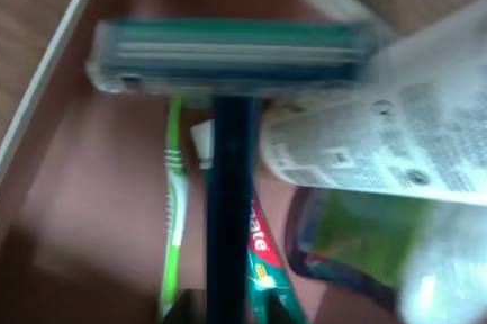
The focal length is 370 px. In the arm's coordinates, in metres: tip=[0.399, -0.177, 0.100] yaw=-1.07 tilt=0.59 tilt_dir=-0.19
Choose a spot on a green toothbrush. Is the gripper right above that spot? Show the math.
Green toothbrush: pixel (178, 183)
Where the gripper would land: (137, 238)
Error right in the image ≈ 0.022 m
Error up in the image ≈ 0.029 m
Image right, in the arm's axes = (cos(yaw), sin(yaw)) = (cos(-1.07), sin(-1.07)) = (0.480, -0.877)
Image up, in the arm's axes = (-sin(yaw), cos(yaw)) = (0.877, 0.480)
Move = error right · image right + error up · image up = 0.022 · (0.480, -0.877) + 0.029 · (0.877, 0.480) = (0.036, -0.005) m
Goal = tip + move = (0.399, -0.177) + (0.036, -0.005) = (0.435, -0.182) m
Distance to move = √(0.036² + (-0.005)²) = 0.036 m
Lined up (within 0.02 m)? 0.036 ≥ 0.02, so no
